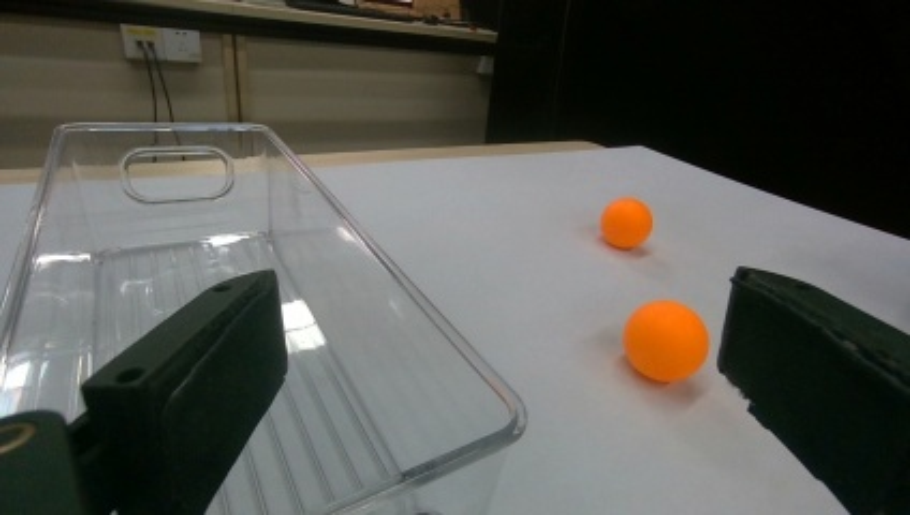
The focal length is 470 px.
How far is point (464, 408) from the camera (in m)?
0.13
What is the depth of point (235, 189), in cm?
29.0
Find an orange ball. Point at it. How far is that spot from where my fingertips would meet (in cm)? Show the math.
Where the fingertips would meet: pixel (497, 284), depth ≈ 11.2 cm
Orange ball: pixel (664, 335), depth ≈ 21.5 cm
Ahead = object depth - fingertip depth = 21.5 - 11.2 = 10.3 cm
Right of the fingertips ≈ 8.7 cm
Down from the fingertips ≈ 3.0 cm
Total distance = sqrt(ahead^2 + right^2 + down^2) = sqrt(10.3^2 + 8.7^2 + 3.0^2) = 13.8 cm
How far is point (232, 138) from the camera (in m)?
0.27
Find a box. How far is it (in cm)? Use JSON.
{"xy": [179, 207], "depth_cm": 28.2}
